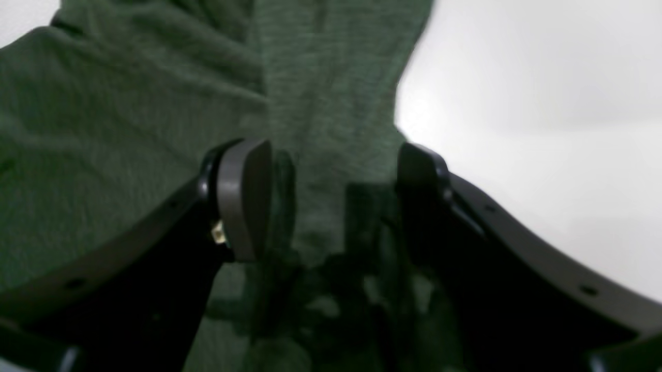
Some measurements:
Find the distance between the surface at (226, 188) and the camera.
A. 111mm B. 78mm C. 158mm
B
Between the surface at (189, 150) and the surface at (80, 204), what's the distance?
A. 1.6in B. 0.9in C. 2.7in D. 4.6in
C
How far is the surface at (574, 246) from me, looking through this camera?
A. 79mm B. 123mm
B
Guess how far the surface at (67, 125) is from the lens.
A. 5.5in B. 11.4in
A
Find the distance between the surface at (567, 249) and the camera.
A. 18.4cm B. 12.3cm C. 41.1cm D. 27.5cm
B
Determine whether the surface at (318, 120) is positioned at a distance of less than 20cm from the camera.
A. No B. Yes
B
